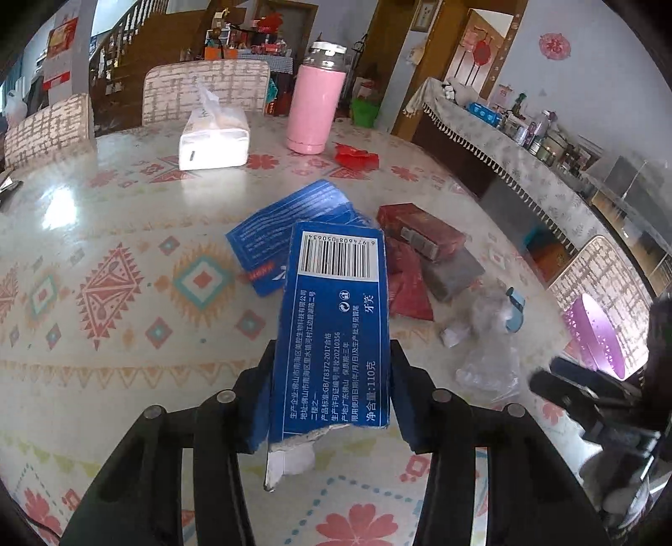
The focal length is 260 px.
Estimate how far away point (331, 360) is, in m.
0.097
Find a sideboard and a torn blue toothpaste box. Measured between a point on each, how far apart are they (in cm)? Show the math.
Sideboard: pixel (525, 155), depth ≈ 82.0 cm
Torn blue toothpaste box: pixel (336, 327), depth ≈ 10.4 cm
Offset in the image plane ≈ 103.1 cm
Depth offset = 82.0 - 10.4 = 71.6 cm
Total distance = sqrt(offset in the image plane^2 + depth offset^2) = sqrt(103.1^2 + 71.6^2) = 125.5 cm
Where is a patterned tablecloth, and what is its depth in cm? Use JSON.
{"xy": [125, 234], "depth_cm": 19.5}
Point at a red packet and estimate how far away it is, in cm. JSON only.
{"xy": [408, 289], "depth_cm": 19.9}
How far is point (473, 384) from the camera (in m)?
0.188
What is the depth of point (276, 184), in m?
0.301
